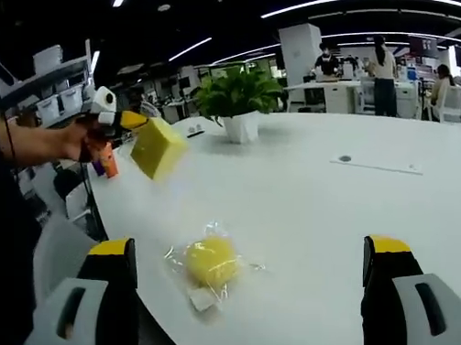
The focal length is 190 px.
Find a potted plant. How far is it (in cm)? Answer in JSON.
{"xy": [235, 97], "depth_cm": 68.0}
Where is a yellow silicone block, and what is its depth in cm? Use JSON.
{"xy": [159, 147], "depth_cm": 27.5}
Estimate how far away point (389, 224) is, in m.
0.27
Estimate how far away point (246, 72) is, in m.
0.71
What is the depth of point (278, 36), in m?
5.12
